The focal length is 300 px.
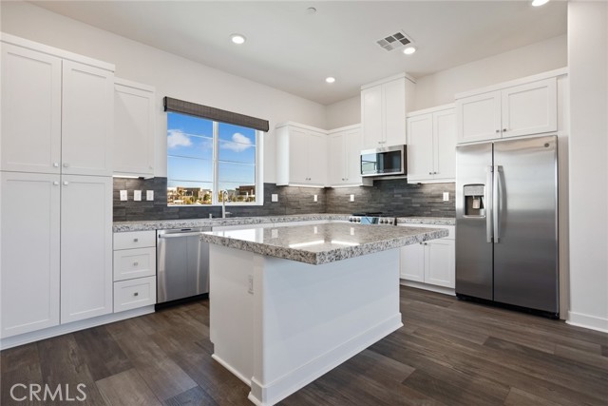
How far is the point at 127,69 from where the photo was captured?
11.1ft

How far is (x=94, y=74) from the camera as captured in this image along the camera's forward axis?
270 centimetres

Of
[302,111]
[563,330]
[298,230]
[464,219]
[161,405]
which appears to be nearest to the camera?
[161,405]

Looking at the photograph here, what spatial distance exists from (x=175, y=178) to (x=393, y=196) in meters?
3.21

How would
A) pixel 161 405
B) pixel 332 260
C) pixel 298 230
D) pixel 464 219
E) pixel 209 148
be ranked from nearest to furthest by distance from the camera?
pixel 332 260, pixel 161 405, pixel 298 230, pixel 464 219, pixel 209 148

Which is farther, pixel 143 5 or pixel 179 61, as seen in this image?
pixel 179 61

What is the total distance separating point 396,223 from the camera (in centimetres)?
404

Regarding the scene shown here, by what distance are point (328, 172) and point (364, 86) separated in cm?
154

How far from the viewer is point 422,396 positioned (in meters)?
1.70

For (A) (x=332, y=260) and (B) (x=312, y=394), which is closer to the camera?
(A) (x=332, y=260)

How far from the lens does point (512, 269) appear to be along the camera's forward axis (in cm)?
309

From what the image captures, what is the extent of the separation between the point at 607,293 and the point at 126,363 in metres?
3.90

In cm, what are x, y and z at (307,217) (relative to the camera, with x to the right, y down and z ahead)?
(5, 22, 463)

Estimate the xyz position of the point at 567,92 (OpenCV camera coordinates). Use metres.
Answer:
(2.51, -1.05, 2.86)

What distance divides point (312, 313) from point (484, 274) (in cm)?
237

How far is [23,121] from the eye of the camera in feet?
7.68

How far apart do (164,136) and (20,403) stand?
9.21ft

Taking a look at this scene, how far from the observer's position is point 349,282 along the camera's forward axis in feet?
7.00

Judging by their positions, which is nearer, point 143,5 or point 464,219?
point 143,5

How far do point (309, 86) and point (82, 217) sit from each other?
3585mm

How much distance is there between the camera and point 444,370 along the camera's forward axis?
6.49 ft

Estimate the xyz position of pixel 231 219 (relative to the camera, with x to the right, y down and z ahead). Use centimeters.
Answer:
(-90, 20, 371)

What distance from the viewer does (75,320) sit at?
2570 millimetres
